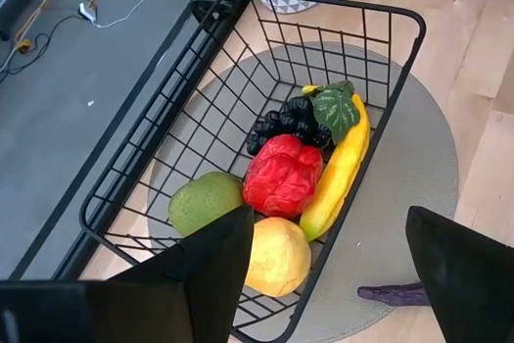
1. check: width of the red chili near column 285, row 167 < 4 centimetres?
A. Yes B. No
B. No
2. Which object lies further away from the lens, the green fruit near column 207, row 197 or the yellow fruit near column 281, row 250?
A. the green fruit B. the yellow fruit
A. the green fruit
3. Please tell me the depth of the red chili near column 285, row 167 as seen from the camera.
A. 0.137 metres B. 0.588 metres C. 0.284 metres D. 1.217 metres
C. 0.284 metres
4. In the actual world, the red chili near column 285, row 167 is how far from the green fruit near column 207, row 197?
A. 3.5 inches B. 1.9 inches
A. 3.5 inches
